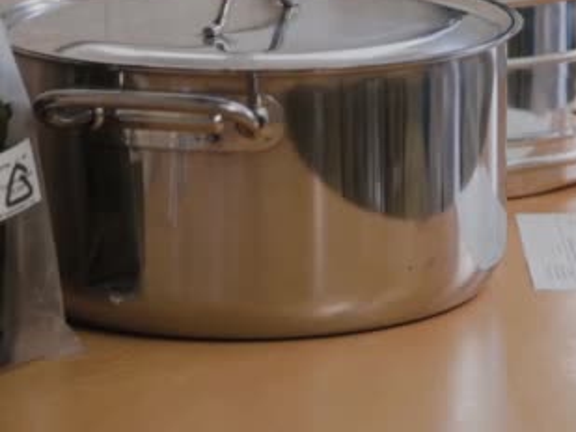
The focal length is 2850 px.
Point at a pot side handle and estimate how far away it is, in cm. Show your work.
Location: (148, 110)
Opposite edges: (32, 105), (269, 120)
Apparent span = √((269 - 32)² + (120 - 105)²) = 237 px
True span ≈ 12.8 cm
Depth = focal length × true span / apparent span = 2850 × 12.8 / 237 = 153.9 cm
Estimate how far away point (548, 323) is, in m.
1.659
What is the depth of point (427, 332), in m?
1.639
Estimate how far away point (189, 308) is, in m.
1.582
